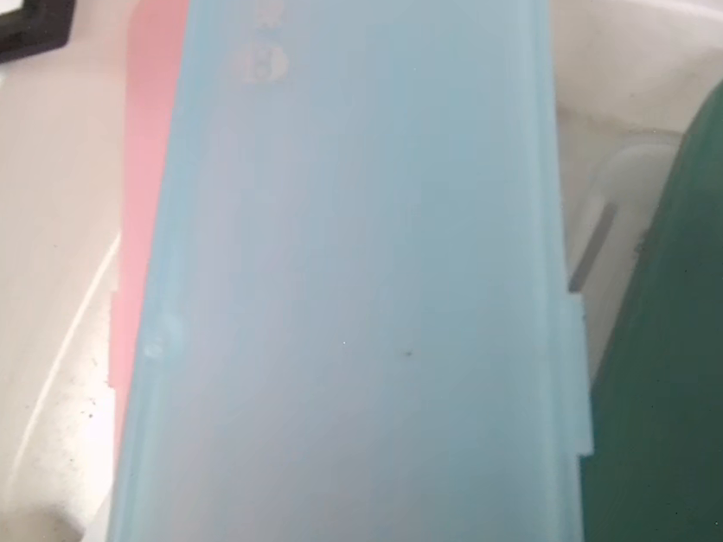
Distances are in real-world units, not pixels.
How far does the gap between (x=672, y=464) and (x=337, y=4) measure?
12.2 centimetres

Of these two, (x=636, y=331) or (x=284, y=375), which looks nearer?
(x=284, y=375)

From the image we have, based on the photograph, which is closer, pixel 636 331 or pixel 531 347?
pixel 531 347

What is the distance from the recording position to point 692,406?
141mm

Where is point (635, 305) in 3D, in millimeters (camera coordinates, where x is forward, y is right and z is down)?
(150, 67, 8)

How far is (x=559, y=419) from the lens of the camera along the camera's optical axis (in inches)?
3.93

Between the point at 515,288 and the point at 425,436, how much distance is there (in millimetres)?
30

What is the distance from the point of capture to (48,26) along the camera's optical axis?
0.505ft

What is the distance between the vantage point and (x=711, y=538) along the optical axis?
133mm

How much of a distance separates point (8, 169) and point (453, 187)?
14.1 cm

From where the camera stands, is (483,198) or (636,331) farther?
(636,331)

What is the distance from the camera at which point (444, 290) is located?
0.348ft

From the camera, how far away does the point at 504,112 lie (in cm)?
11.8

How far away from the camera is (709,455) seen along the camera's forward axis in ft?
0.452

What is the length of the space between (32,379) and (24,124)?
0.295 feet

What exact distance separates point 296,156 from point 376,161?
1.6cm

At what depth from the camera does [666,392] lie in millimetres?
143

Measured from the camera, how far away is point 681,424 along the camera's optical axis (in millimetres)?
140

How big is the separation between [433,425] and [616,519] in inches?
2.55

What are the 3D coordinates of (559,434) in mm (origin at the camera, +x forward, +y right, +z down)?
(99, 32, 25)

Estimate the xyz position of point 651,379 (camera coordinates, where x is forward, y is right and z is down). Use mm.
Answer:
(144, 68, 24)
